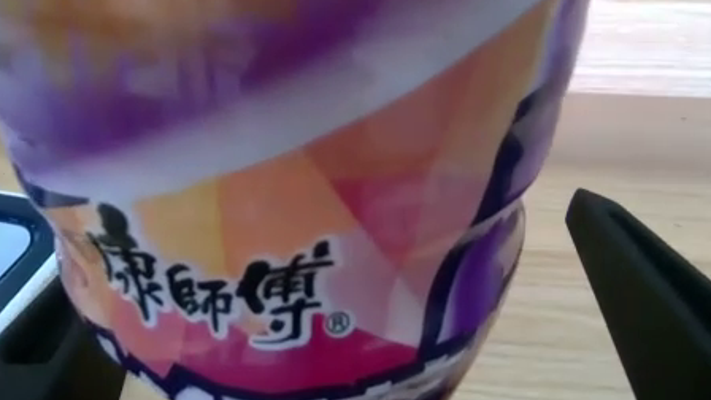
- How far does pixel (573, 373) lie from the point of view of this shot? Tell me briefly.
- 21.0 centimetres from the camera.
- Along the viewing direction, how far away is pixel (608, 7)? Tell me briefly.
- About 37.7 centimetres.
- How far is pixel (605, 375) away from pixel (573, 373)? Tell me briefly.
- I get 1.3 centimetres.
- So how far away from us is pixel (42, 232) in this picture? Tell me briefly.
- That's 17.3 centimetres.
- What depth would a depth sensor at the camera report for pixel (611, 376)? Tell me briefly.
- It's 21.0 centimetres away.
